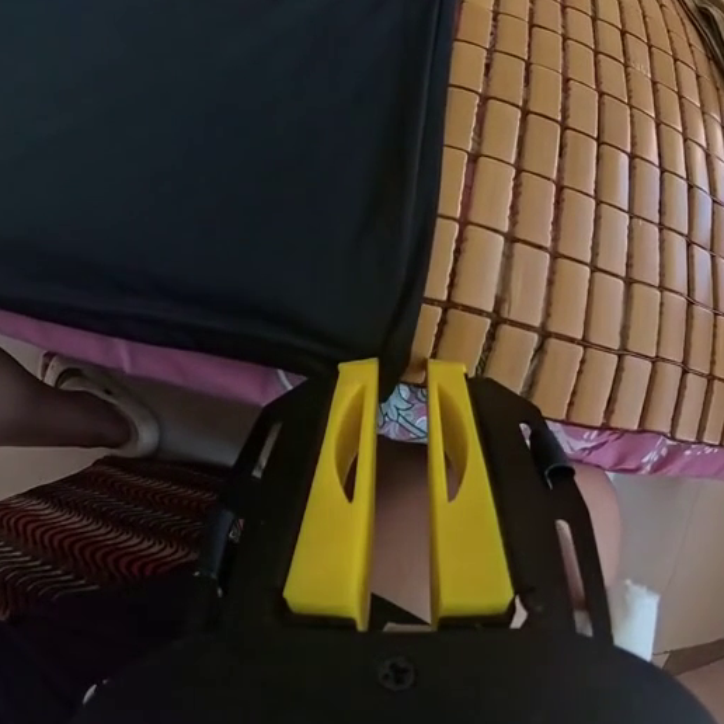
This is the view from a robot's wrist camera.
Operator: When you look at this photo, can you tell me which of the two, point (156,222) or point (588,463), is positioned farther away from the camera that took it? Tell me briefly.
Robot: Farther: point (588,463)
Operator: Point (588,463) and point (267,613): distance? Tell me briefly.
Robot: Roughly 21.8 cm in a straight line.
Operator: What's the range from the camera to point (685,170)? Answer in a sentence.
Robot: It's 18.2 cm away.
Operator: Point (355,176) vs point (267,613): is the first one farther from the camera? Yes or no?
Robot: Yes
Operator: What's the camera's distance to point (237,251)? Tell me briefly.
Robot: 16.6 cm, roughly.
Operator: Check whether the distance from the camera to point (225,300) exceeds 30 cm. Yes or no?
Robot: No
